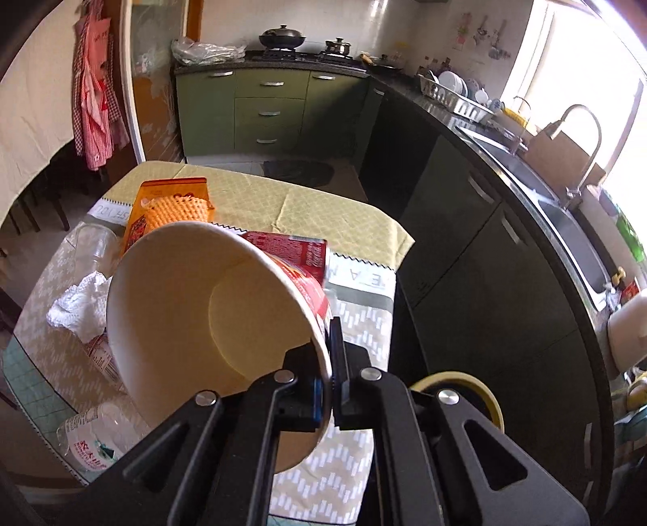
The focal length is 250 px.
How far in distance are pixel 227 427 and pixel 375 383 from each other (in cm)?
5.0

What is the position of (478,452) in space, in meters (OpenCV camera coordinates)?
(0.044, 0.052, 0.046)

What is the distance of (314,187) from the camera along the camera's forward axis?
1.576 metres

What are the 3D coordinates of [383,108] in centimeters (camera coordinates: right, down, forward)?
(35.0, -92.9, 118.8)

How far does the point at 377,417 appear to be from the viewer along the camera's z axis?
0.063 meters

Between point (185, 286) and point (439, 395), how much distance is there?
14.5 centimetres

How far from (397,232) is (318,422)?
383mm

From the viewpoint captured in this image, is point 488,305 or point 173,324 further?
point 488,305

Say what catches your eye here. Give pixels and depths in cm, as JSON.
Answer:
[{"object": "empty red paper noodle cup", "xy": [202, 320], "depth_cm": 15.6}]

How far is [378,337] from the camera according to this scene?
288 mm

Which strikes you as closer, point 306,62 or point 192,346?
point 192,346

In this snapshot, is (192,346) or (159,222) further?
(159,222)

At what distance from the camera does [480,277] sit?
660mm

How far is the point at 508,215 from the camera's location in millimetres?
530

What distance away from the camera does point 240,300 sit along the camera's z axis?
15.8cm

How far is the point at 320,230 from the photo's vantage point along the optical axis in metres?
0.377

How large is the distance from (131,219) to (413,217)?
1039mm

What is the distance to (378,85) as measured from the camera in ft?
3.889
